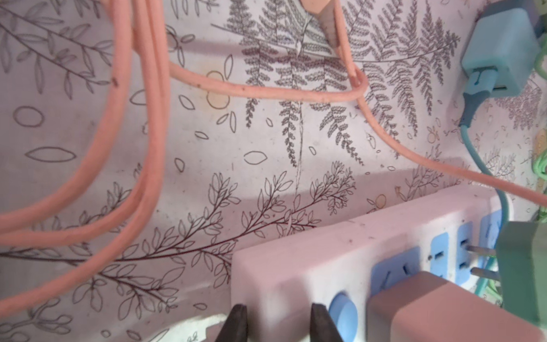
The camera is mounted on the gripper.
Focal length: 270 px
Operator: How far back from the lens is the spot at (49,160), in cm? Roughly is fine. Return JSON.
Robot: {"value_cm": 8}
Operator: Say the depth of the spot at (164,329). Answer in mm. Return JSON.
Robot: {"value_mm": 106}
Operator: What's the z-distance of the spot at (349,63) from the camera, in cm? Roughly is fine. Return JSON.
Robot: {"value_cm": 13}
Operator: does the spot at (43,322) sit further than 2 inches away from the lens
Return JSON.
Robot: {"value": true}
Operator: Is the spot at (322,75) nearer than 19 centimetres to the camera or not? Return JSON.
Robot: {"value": true}
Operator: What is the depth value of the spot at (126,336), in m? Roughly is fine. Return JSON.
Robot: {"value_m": 0.10}
